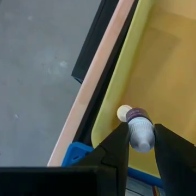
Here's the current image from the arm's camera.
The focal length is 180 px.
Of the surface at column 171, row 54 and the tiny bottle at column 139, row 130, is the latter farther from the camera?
no

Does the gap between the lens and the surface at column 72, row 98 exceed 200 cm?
no

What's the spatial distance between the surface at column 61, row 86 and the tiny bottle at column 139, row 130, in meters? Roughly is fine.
Estimated: 1.07 m.

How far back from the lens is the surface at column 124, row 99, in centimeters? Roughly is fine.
The depth is 21 cm.

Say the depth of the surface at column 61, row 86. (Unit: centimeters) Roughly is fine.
113 cm.

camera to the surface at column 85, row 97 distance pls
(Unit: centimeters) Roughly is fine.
About 22 cm.

